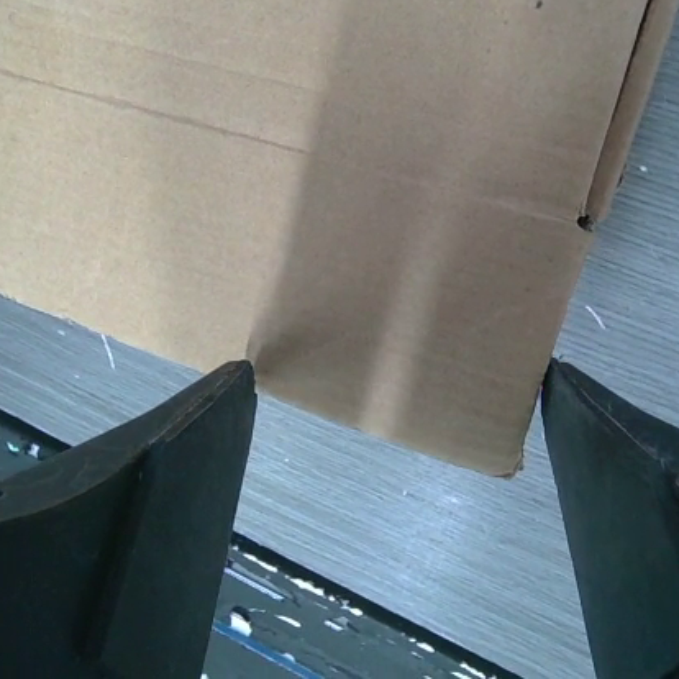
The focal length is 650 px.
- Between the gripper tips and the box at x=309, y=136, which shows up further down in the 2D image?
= the gripper tips
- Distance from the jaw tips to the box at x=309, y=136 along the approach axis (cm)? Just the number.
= 3.1
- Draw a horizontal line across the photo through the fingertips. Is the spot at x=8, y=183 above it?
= yes
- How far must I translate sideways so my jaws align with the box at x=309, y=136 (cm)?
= left: 1.7
